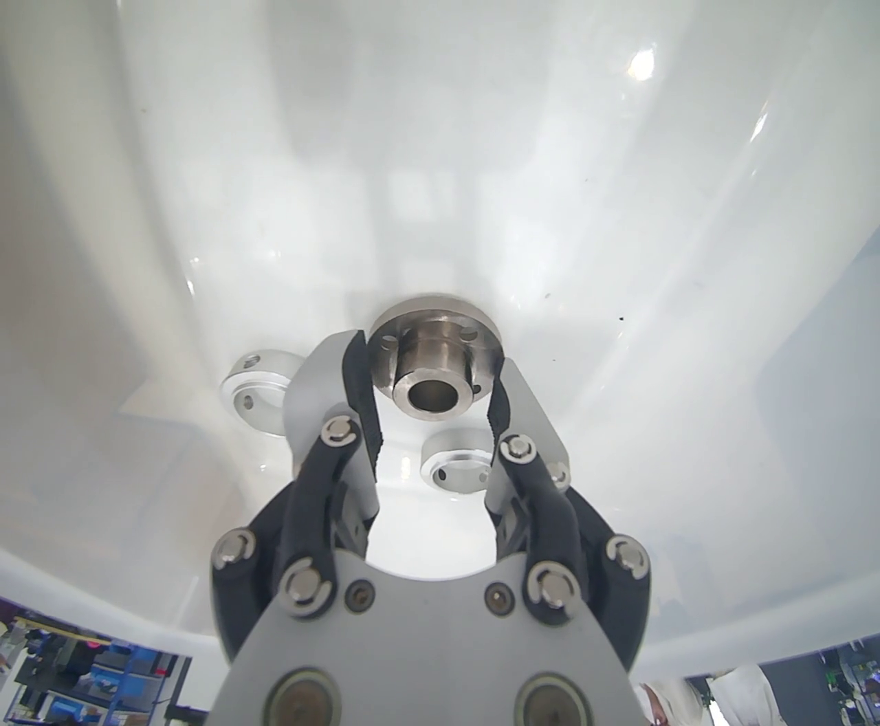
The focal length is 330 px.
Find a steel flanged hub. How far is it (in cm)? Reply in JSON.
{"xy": [433, 372], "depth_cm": 11.9}
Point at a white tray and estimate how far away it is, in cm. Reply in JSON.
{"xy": [619, 206], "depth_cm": 9.7}
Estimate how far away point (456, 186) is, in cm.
9.7
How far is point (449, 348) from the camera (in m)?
0.123
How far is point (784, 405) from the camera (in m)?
0.153
